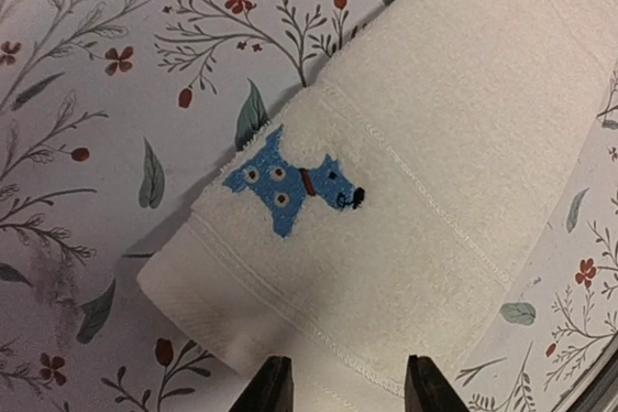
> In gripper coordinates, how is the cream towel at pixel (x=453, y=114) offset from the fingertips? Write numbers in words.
right by five centimetres, then up by four centimetres, then forward by ten centimetres
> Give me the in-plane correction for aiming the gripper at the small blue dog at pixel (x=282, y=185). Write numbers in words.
left by three centimetres, then up by two centimetres
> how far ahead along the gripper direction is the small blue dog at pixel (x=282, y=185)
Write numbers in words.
seven centimetres
